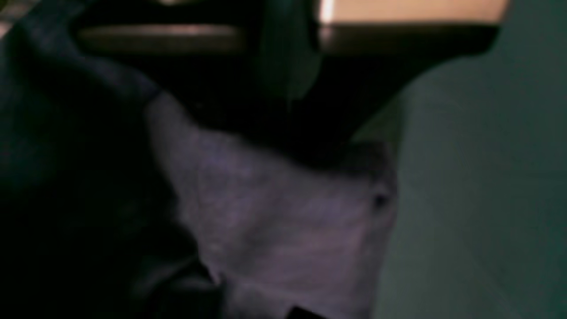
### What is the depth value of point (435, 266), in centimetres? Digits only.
14.8

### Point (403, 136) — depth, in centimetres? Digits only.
15.0

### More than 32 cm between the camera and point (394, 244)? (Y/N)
N

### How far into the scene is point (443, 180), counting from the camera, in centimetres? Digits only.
15.2

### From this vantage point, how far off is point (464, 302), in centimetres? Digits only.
15.0

